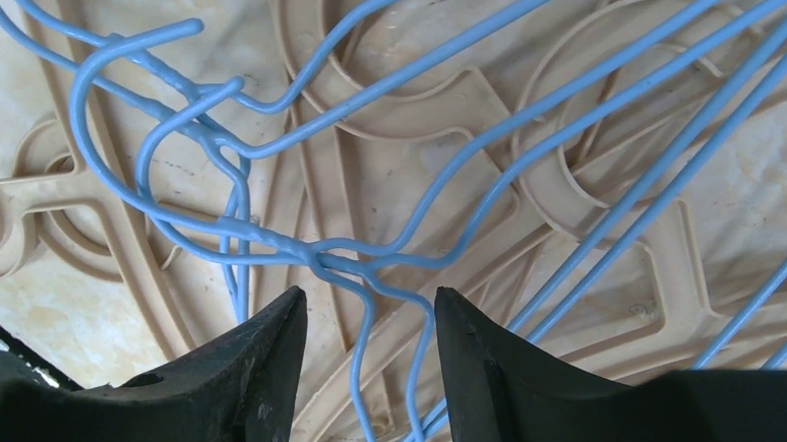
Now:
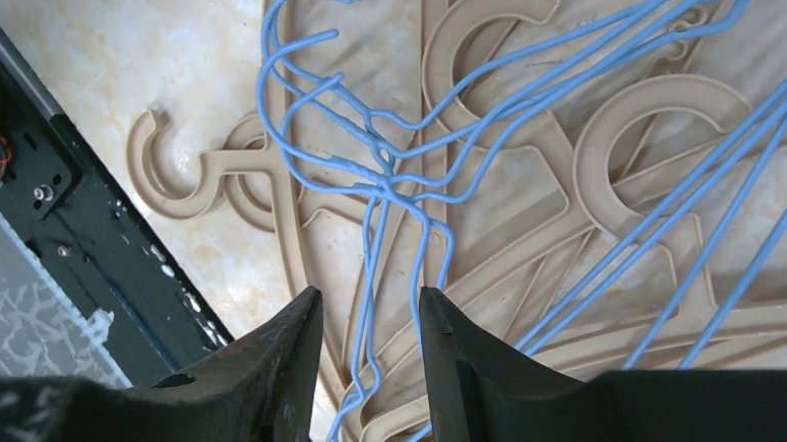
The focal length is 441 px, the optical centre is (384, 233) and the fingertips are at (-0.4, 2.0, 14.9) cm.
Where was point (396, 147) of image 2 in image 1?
[243, 142]
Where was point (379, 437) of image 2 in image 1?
out of view
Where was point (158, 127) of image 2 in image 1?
out of view
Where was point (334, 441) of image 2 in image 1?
out of view
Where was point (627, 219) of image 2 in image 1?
[592, 212]
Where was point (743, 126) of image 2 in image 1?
[751, 65]
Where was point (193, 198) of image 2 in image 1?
out of view
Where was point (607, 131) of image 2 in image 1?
[559, 94]
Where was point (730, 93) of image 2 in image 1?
[733, 17]
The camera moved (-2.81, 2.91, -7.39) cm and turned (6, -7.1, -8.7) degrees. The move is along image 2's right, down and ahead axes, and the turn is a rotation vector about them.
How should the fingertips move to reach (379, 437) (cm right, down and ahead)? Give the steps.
In image 1: out of view, so can't triangulate
Depth ≈ 31.1 cm
Right of the camera = (x - centre x) * depth / focal length = (379 - 384) * 31.1 / 441 = -0.4 cm
Down from the camera = (y - centre y) * depth / focal length = (437 - 233) * 31.1 / 441 = 14.4 cm
From the fingertips = (right, down, depth) - fingertips = (-0.4, 14.4, 31.1) - (-0.4, 2.0, 14.9) = (0.0, 12.4, 16.2) cm
Is that point where the fingertips would close? no
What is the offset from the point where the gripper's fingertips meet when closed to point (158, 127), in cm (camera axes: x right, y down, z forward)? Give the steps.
In image 1: out of view, so can't triangulate
Depth ≈ 29.6 cm
Right of the camera ≈ -15.4 cm
Down from the camera ≈ -7.2 cm
From the fingertips = (right, down, depth) - fingertips = (-15.4, -7.2, 29.6) - (-0.4, 2.0, 14.9) = (-15.0, -9.2, 14.7) cm
Is that point where the fingertips would close? no
